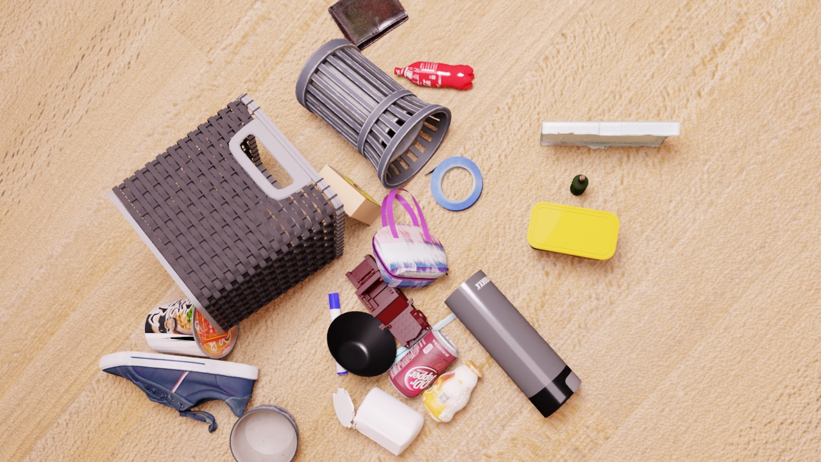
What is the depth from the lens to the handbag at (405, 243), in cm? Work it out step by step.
Opposite edges: (384, 197), (433, 282)
True size across the line of sight ≈ 16.5 cm
Size in the image = √((433 - 384)² + (282 - 197)²) = 98 px
Focal length ≈ 590 px
Distance from the camera = focal length × true size / size in the image = 590 × 16.5 / 98 = 99.3 cm
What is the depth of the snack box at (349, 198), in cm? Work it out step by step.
Opposite edges: (319, 172), (376, 219)
True size across the line of sight ≈ 12.5 cm
Size in the image = √((376 - 319)² + (219 - 172)²) = 74 px
Distance from the camera = focal length × true size / size in the image = 590 × 12.5 / 74 = 99.7 cm
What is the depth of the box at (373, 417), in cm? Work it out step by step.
Opposite edges: (334, 393), (415, 438)
True size across the line of sight ≈ 15.5 cm
Size in the image = √((415 - 334)² + (438 - 393)²) = 93 px
Distance from the camera = focal length × true size / size in the image = 590 × 15.5 / 93 = 98.3 cm
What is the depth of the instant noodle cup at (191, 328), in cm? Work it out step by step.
Opposite edges: (145, 322), (237, 333)
True size across the line of sight ≈ 16.7 cm
Size in the image = √((237 - 145)² + (333 - 322)²) = 93 px
Distance from the camera = focal length × true size / size in the image = 590 × 16.7 / 93 = 105.9 cm
